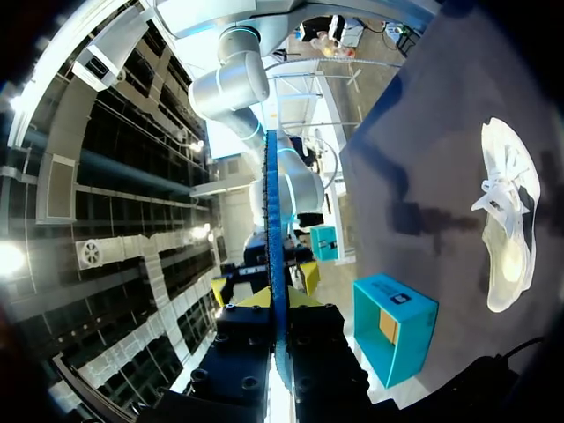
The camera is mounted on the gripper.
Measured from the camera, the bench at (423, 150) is 35 centimetres away.
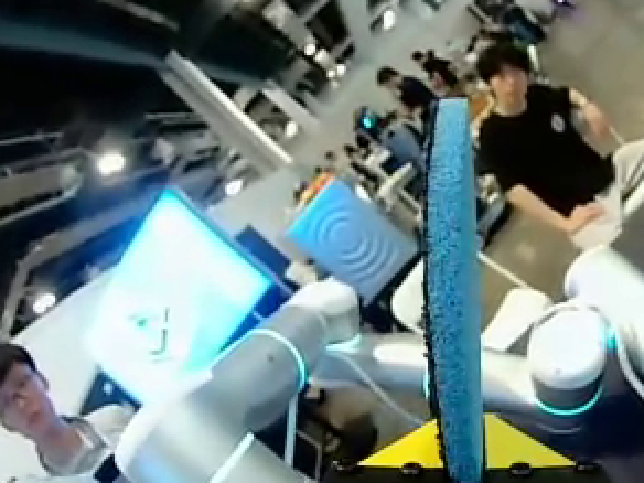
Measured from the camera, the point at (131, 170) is 638 centimetres away.
